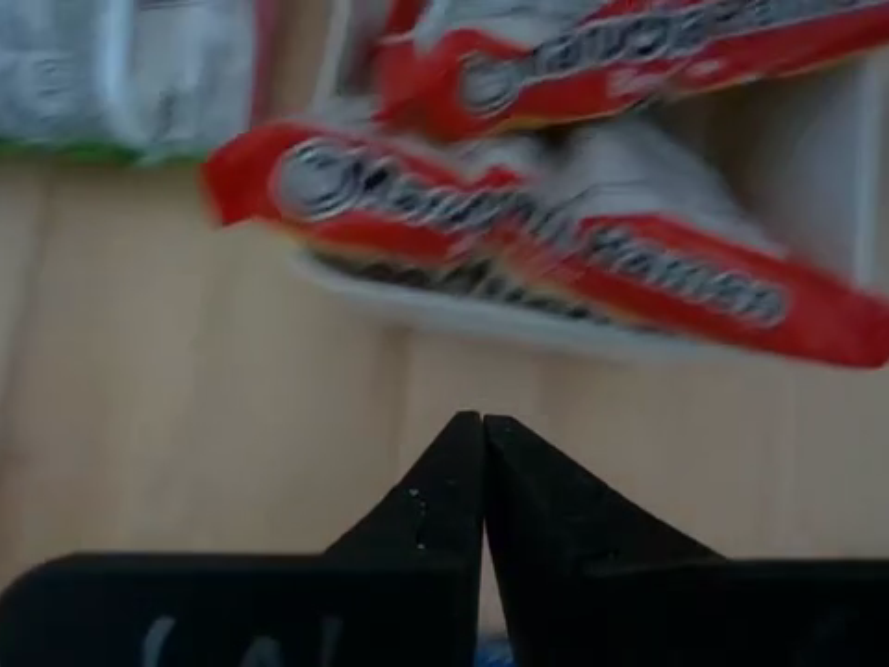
I'd like the distance from the camera to the red packets at pixel (558, 241). In centimetres, please. Answer in a sentence. Answer: The red packets at pixel (558, 241) appears at a camera distance of 13.3 centimeters.
what's the side-to-side gap from the fingers to the red packets at pixel (558, 241)
In centimetres, please. Answer in a sentence. Answer: Measured sideways from the fingers, the position of the red packets at pixel (558, 241) is 1.7 centimeters to the right.
Determine, in the wrist camera frame, whether the TCP must shift up or down to point straight at the red packets at pixel (558, 241). Answer in a sentence. Answer: For pointing at the red packets at pixel (558, 241), the required shift in the wrist image is up.
